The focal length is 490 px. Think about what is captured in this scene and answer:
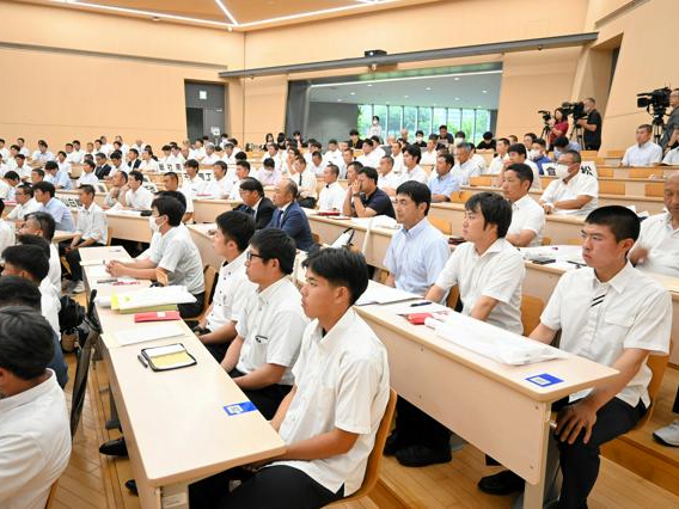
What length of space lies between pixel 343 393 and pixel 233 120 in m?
16.0

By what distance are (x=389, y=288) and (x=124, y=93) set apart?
1463 centimetres

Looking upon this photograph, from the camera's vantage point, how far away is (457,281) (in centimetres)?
286

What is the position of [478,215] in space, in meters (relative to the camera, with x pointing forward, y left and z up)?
(2.59, -0.73, 0.20)

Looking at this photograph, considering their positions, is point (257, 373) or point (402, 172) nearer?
point (257, 373)

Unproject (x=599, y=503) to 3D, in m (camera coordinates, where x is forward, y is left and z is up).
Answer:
(2.14, -1.12, -1.08)

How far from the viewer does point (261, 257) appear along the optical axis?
219 cm

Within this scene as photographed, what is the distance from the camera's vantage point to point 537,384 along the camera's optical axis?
5.33 ft

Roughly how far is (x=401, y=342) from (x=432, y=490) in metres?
0.68

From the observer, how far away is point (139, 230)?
19.4ft

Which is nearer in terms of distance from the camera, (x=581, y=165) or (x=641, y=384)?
(x=641, y=384)

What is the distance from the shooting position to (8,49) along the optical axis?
1323 centimetres

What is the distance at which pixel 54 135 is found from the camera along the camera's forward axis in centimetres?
1400

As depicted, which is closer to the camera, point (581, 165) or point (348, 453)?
point (348, 453)

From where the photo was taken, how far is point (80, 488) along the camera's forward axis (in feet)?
7.59

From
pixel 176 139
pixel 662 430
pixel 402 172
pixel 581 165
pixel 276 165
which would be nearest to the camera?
pixel 662 430

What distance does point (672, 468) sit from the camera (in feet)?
7.43

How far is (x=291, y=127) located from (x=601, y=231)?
1436 cm

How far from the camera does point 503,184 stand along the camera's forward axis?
13.2 ft

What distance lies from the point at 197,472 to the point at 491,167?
825cm

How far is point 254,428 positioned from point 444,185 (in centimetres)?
550

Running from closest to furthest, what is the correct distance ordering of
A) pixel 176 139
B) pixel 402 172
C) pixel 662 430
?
pixel 662 430, pixel 402 172, pixel 176 139

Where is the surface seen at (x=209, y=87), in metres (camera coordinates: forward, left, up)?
(16.33, 4.35, 5.59)
